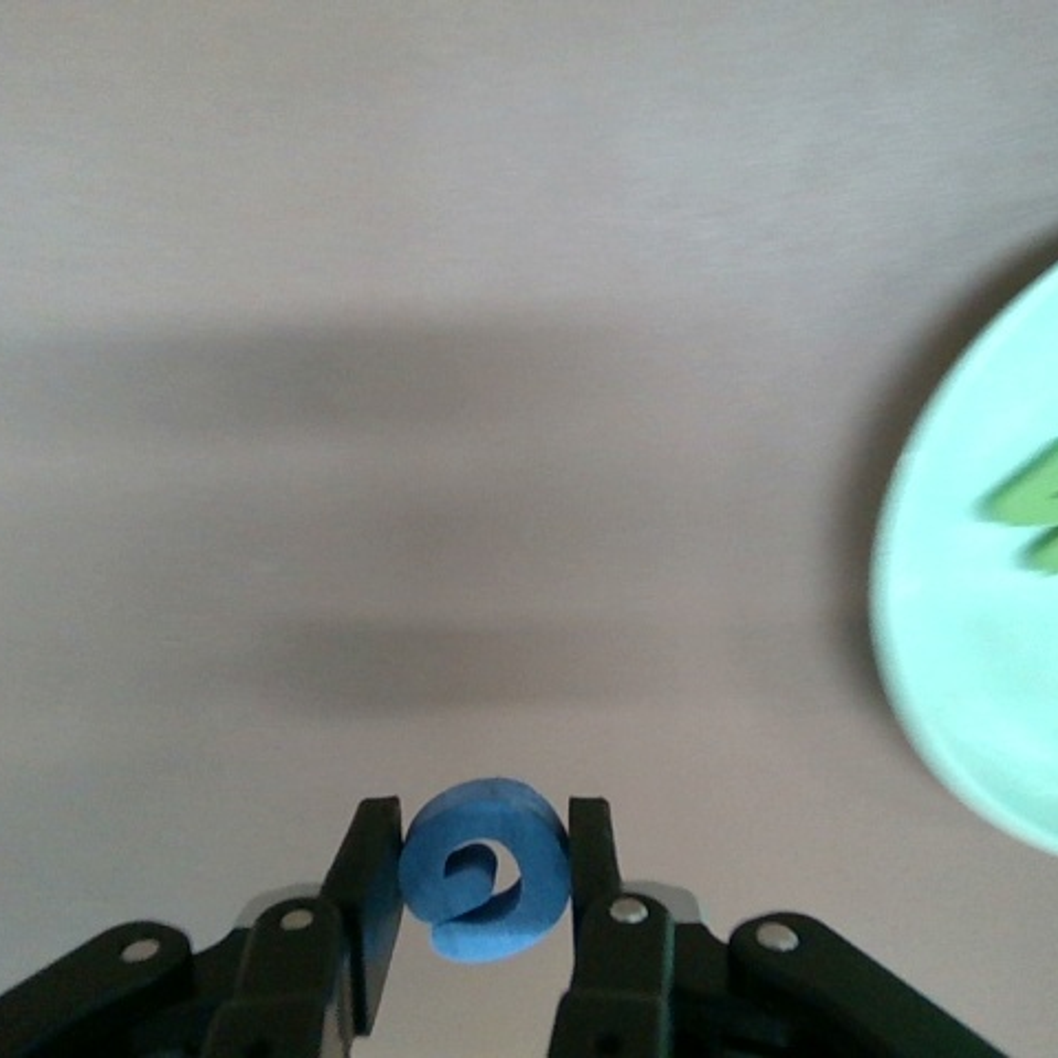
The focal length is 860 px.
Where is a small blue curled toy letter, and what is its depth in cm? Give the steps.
Location: (483, 869)
Edge pixels: (471, 783), (497, 959)
Span in pixels = √((497 - 471)² + (959 - 783)²) = 178 px
Physical span ≈ 3.3 cm
Depth = focal length · physical span / span in pixels = 860 · 3.3 / 178 = 15.9 cm
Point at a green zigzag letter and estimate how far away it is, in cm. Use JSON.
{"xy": [1054, 505], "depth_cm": 23.7}
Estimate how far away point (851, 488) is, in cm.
24.9
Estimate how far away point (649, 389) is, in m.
0.244
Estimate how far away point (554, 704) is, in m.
0.274
